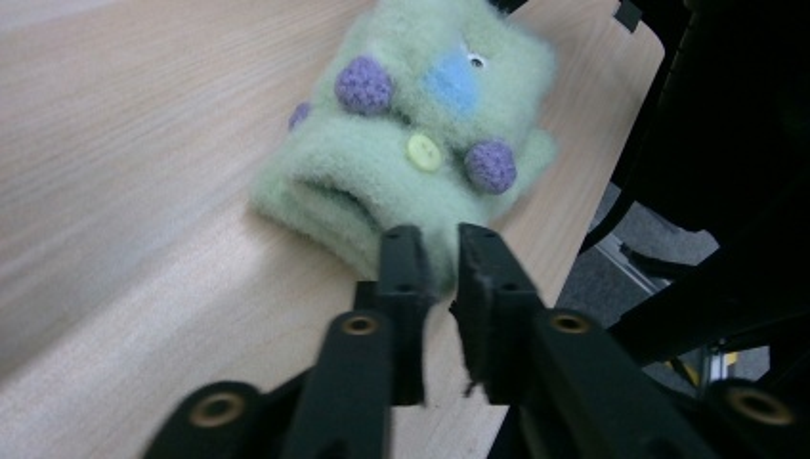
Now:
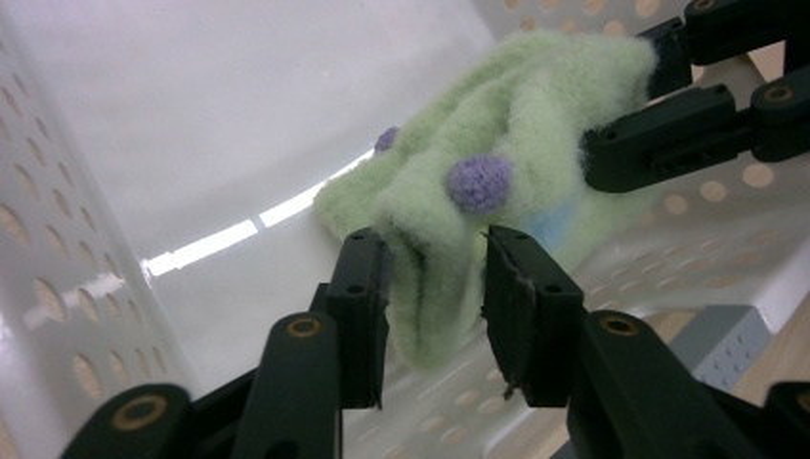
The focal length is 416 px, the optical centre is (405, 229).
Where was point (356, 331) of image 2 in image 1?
on the gripper
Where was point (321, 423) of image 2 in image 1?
on the gripper
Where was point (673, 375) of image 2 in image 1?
on the gripper
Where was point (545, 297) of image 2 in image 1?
on the gripper
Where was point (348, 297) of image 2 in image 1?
on the gripper
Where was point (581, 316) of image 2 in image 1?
on the gripper
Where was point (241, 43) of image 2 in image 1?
out of view
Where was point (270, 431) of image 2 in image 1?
on the gripper
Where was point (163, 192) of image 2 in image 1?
out of view
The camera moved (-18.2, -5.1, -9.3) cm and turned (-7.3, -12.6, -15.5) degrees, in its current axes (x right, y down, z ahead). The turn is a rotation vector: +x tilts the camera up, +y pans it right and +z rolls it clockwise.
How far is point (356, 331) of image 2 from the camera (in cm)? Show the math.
Match in image 1: it moves with the camera, so can't triangulate
Depth by eye ≈ 7.2 cm
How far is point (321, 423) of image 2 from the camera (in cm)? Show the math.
Match in image 1: it moves with the camera, so can't triangulate
Depth by eye ≈ 4.8 cm
